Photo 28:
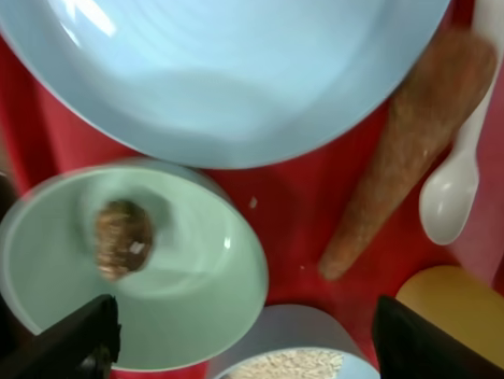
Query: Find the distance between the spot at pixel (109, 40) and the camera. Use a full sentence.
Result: The camera's distance to the spot at pixel (109, 40) comes out to 6.0 inches.
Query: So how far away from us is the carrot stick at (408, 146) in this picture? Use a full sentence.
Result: Relative to the camera, the carrot stick at (408, 146) sits at a depth of 6.2 inches.
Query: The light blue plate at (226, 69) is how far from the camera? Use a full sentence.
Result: From the viewpoint of this photo, the light blue plate at (226, 69) is 6.4 inches away.
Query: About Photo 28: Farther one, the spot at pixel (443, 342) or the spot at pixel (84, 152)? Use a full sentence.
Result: Out of the spot at pixel (443, 342) and the spot at pixel (84, 152), the one further from the camera is the spot at pixel (84, 152).
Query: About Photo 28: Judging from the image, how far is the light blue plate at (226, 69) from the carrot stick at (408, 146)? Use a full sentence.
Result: The estimated distance from the carrot stick at (408, 146) to the light blue plate at (226, 69) is 3.6 inches.
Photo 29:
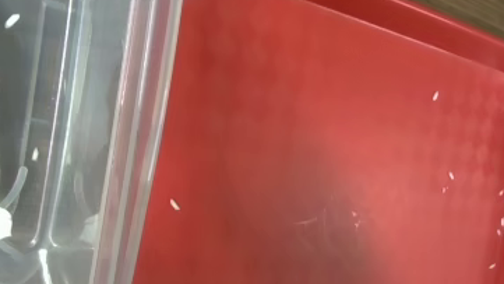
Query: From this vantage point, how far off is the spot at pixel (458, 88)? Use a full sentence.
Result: The camera sees the spot at pixel (458, 88) at a depth of 11.6 inches.
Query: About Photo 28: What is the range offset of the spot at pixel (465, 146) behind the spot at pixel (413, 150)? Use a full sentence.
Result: Compared with the spot at pixel (413, 150), the spot at pixel (465, 146) is farther from the lens by 1.0 inches.
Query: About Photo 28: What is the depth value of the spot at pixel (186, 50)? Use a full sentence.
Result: The camera is separated from the spot at pixel (186, 50) by 6.2 inches.
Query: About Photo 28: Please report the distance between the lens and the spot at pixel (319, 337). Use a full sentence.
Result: The image puts the spot at pixel (319, 337) at a depth of 7.7 inches.
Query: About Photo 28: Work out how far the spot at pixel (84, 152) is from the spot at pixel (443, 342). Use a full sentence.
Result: Between the spot at pixel (84, 152) and the spot at pixel (443, 342), the distance is 6.7 inches.
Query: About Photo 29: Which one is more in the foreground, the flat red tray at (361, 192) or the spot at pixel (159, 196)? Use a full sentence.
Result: Comparing how far the flat red tray at (361, 192) and the spot at pixel (159, 196) are from the camera, the nearer is the spot at pixel (159, 196).
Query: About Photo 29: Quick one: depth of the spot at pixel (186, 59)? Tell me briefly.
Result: The spot at pixel (186, 59) sits 8.2 inches from the camera.
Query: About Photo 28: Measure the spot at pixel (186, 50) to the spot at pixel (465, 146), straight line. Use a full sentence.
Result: As the crow flies, the spot at pixel (186, 50) to the spot at pixel (465, 146) is 5.9 inches.
